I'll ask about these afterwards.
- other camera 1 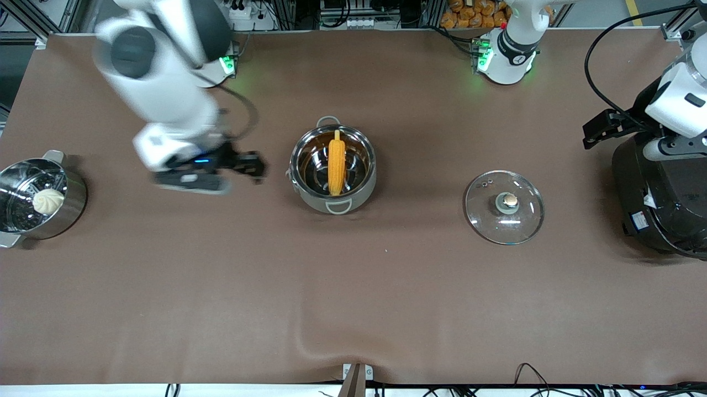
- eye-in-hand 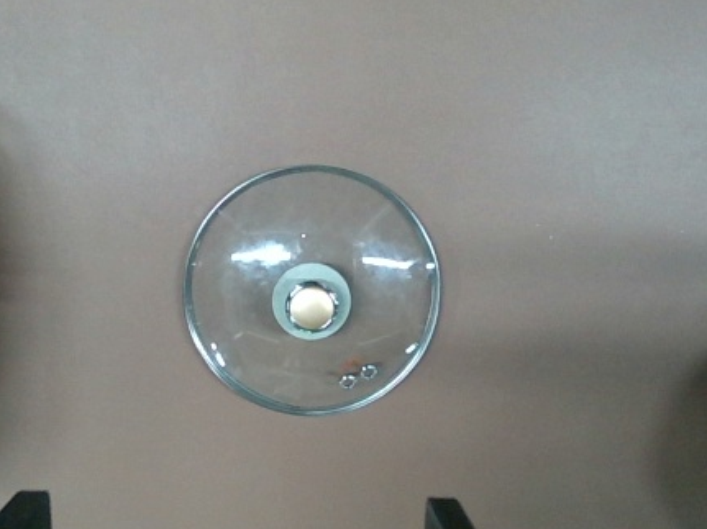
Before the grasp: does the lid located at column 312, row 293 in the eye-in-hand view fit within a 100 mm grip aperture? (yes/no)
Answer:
no
